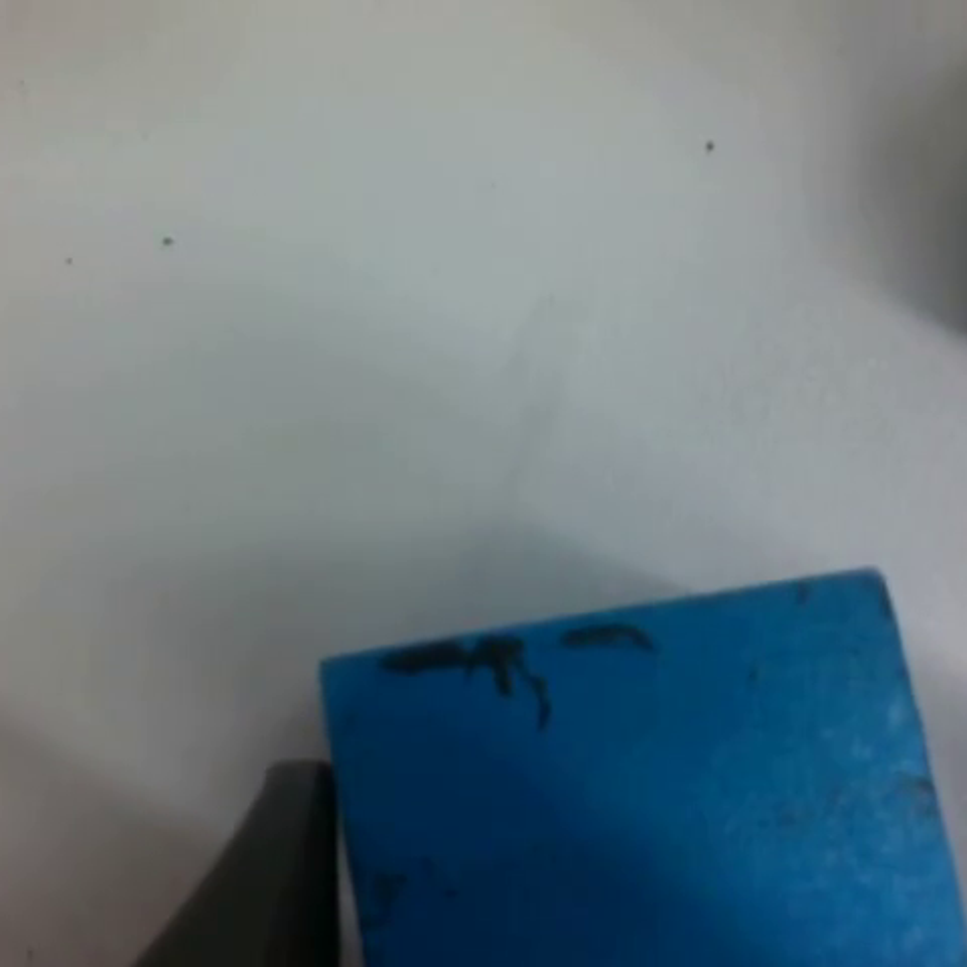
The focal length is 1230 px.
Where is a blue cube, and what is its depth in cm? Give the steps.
Position in the image: (635, 786)
Opposite edges: (350, 861), (928, 765)
Apparent span = √((928 - 350)² + (861 - 765)²) = 586 px
Real span ≈ 4.8 cm
Depth = focal length × real span / apparent span = 1230 × 4.8 / 586 = 10.1 cm
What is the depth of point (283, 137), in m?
0.16
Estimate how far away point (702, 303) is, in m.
0.16
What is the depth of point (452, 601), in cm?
15.4
